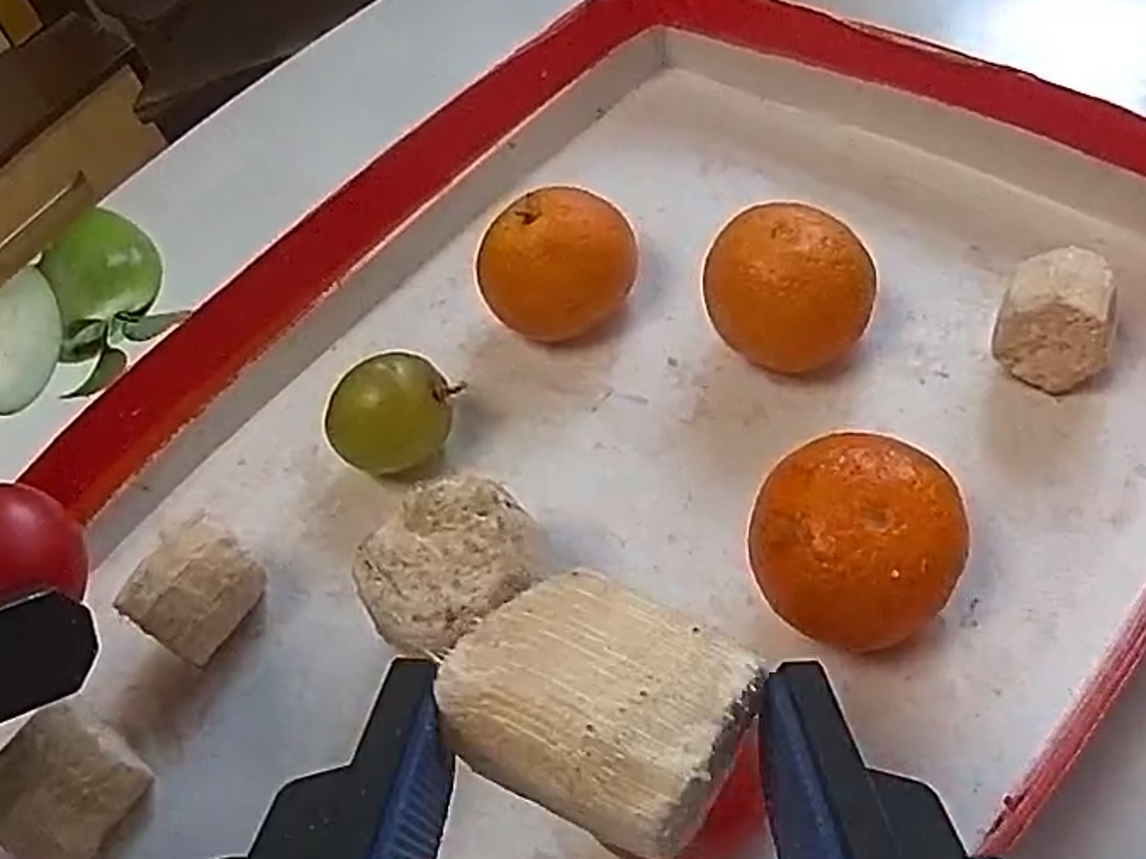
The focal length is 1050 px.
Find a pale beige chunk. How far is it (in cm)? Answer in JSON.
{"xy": [586, 695], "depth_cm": 11.1}
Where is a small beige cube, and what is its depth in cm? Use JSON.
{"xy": [1058, 320], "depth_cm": 18.3}
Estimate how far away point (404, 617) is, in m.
0.175
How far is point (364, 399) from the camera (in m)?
0.217
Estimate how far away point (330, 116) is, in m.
0.319
